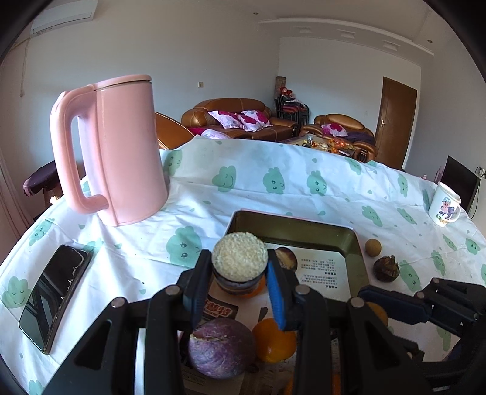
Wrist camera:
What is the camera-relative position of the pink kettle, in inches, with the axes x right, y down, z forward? (-6.0, -2.9, 8.0)
